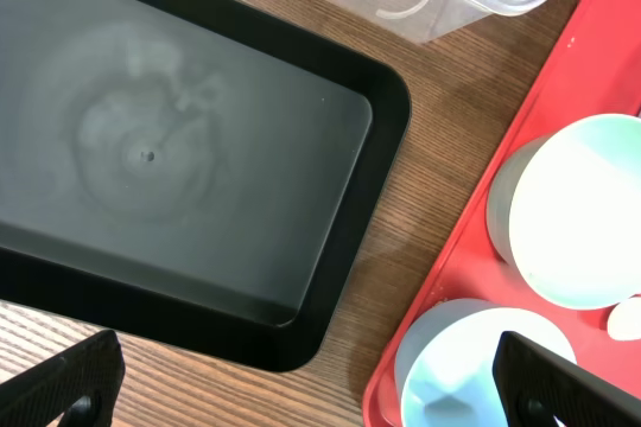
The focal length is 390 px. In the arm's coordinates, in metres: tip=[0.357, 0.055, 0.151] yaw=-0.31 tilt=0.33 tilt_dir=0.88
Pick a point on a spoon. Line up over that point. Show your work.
Spoon: at (639, 316)
Going straight down, the gripper lands at: (279, 229)
Offset right in the picture ≈ 0.275 m
Offset up in the picture ≈ -0.072 m
Picture right, in the arm's axes = (cos(yaw), sin(yaw)) = (cos(-0.31), sin(-0.31)) = (0.952, -0.305)
Picture up, in the arm's axes = (-sin(yaw), cos(yaw)) = (0.305, 0.952)
Move = offset right · picture right + offset up · picture up = 0.275 · (0.952, -0.305) + (-0.072) · (0.305, 0.952) = (0.240, -0.152) m
New position = tip + move = (0.357, 0.055) + (0.240, -0.152) = (0.597, -0.097) m
Distance to move = √(0.240² + (-0.152)²) = 0.284 m
Lined up before the move (within 0.02 m)? 0.284 ≥ 0.02, so no
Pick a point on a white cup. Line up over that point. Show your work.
White cup: at (586, 199)
Going straight down, the gripper lands at: (279, 229)
Offset right in the picture ≈ 0.219 m
Offset up in the picture ≈ 0.019 m
Picture right, in the arm's axes = (cos(yaw), sin(yaw)) = (cos(-0.31), sin(-0.31)) = (0.952, -0.305)
Picture up, in the arm's axes = (-sin(yaw), cos(yaw)) = (0.305, 0.952)
Move = offset right · picture right + offset up · picture up = 0.219 · (0.952, -0.305) + 0.019 · (0.305, 0.952) = (0.214, -0.049) m
New position = tip + move = (0.357, 0.055) + (0.214, -0.049) = (0.571, 0.006) m
Distance to move = √(0.214² + (-0.049)²) = 0.220 m
Lined up before the move (within 0.02 m)? 0.220 ≥ 0.02, so no
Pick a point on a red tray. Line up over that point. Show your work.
Red tray: at (623, 43)
Going straight down, the gripper lands at: (279, 229)
Offset right in the picture ≈ 0.236 m
Offset up in the picture ≈ 0.127 m
Picture right, in the arm's axes = (cos(yaw), sin(yaw)) = (cos(-0.31), sin(-0.31)) = (0.952, -0.305)
Picture up, in the arm's axes = (-sin(yaw), cos(yaw)) = (0.305, 0.952)
Move = offset right · picture right + offset up · picture up = 0.236 · (0.952, -0.305) + 0.127 · (0.305, 0.952) = (0.263, 0.049) m
New position = tip + move = (0.357, 0.055) + (0.263, 0.049) = (0.620, 0.104) m
Distance to move = √(0.263² + 0.049²) = 0.268 m
Lined up before the move (within 0.02 m)? 0.268 ≥ 0.02, so no
